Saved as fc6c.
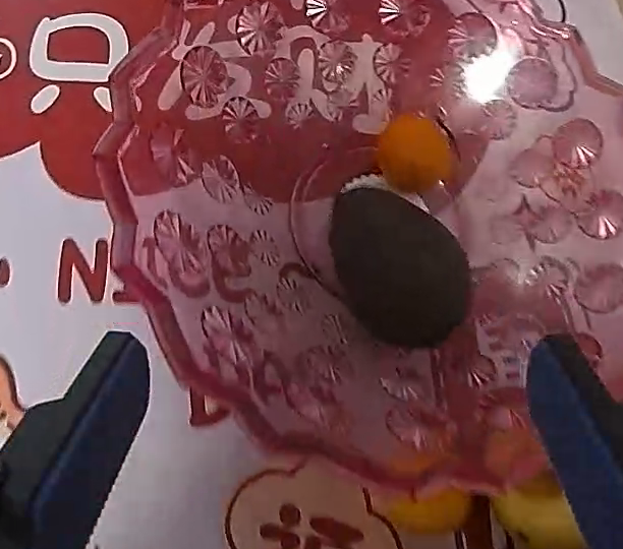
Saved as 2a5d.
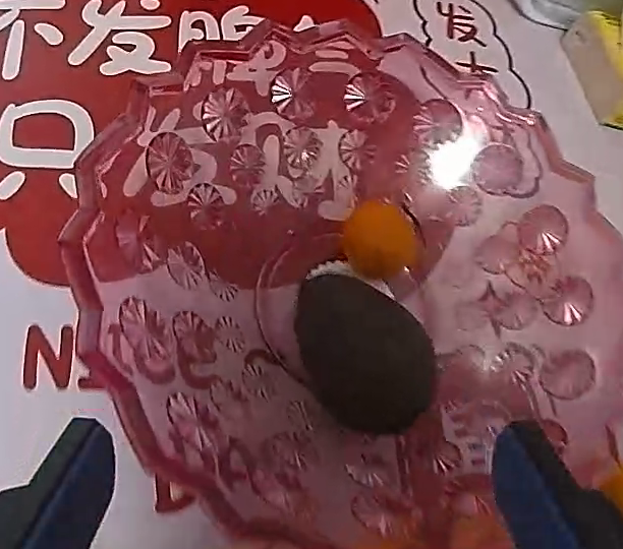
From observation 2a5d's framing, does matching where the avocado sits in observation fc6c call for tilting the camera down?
yes
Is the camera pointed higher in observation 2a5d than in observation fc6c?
yes
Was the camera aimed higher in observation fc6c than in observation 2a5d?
no
